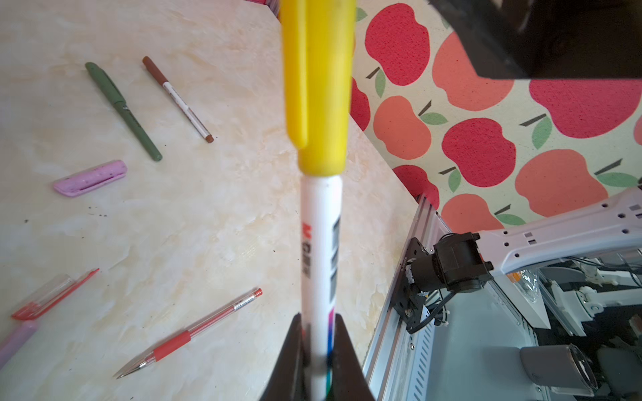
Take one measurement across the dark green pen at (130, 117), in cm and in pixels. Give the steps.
Actual size ≈ 14.1 cm
Edge pixels: (89, 62), (161, 159)
Size in the image = √((161 − 89)² + (159 − 62)²) = 121 px
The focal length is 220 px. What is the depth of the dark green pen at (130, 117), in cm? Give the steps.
Distance from the camera = focal length × actual size ÷ size in the image = 220 × 14.1 ÷ 121 = 25.6 cm
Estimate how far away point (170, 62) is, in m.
0.362
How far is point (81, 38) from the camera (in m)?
0.294
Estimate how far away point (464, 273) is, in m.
0.375
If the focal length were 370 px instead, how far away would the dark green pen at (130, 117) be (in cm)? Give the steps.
Distance from the camera = focal length × actual size ÷ size in the image = 370 × 14.1 ÷ 121 = 43.1 cm
